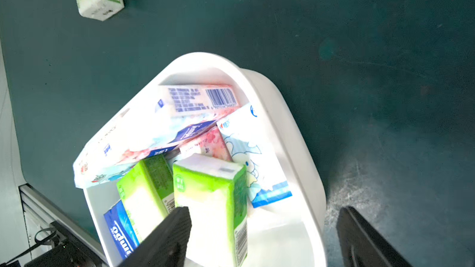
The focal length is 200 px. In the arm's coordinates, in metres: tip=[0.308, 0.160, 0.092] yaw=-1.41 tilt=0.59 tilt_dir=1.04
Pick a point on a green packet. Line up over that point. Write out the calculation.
Green packet: at (210, 183)
Where the gripper would land: (308, 163)
Error right in the picture: about -0.055 m
Error up in the picture: about -0.004 m
Picture right, in the arm's axes = (cos(yaw), sin(yaw)) = (cos(-1.41), sin(-1.41)) = (0.160, -0.987)
Picture up, in the arm's axes = (-sin(yaw), cos(yaw)) = (0.987, 0.160)
Move = error right * picture right + error up * picture up = -0.055 * (0.160, -0.987) + (-0.004) * (0.987, 0.160) = (-0.013, 0.054) m
Goal = tip + move = (0.308, 0.160) + (-0.013, 0.054) = (0.295, 0.214) m
Length of the move = sqrt((-0.013)^2 + 0.054^2) = 0.056 m
Lined up before moving (within 0.02 m)? 0.056 >= 0.02, so no
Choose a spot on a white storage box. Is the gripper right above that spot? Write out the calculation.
White storage box: at (286, 260)
Where the gripper would land: (308, 163)
Error right in the picture: about -0.008 m
Error up in the picture: about -0.064 m
Picture right, in the arm's axes = (cos(yaw), sin(yaw)) = (cos(-1.41), sin(-1.41)) = (0.160, -0.987)
Picture up, in the arm's axes = (-sin(yaw), cos(yaw)) = (0.987, 0.160)
Move = error right * picture right + error up * picture up = -0.008 * (0.160, -0.987) + (-0.064) * (0.987, 0.160) = (-0.064, -0.002) m
Goal = tip + move = (0.308, 0.160) + (-0.064, -0.002) = (0.244, 0.158) m
Length of the move = sqrt((-0.064)^2 + (-0.002)^2) = 0.064 m
Lined up (within 0.02 m)? 0.064 >= 0.02, so no
